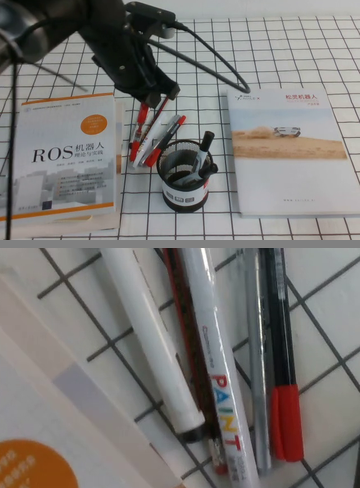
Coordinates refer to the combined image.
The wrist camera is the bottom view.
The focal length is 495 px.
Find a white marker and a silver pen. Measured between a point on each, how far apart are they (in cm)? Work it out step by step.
White marker: at (144, 337), depth ≈ 24.8 cm
Silver pen: at (254, 340), depth ≈ 25.8 cm
Difference across the image ≈ 5.6 cm
Depth difference = 25.8 − 24.8 = 1.0 cm
Distance = √(difference across the image² + depth difference²) = √(5.6² + 1.0²) = 5.7 cm
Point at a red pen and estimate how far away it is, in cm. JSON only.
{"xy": [277, 334], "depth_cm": 25.6}
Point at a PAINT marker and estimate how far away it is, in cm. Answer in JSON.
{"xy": [218, 383], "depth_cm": 25.2}
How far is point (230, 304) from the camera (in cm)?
26.3
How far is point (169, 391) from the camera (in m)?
0.249
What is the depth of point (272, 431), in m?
0.260
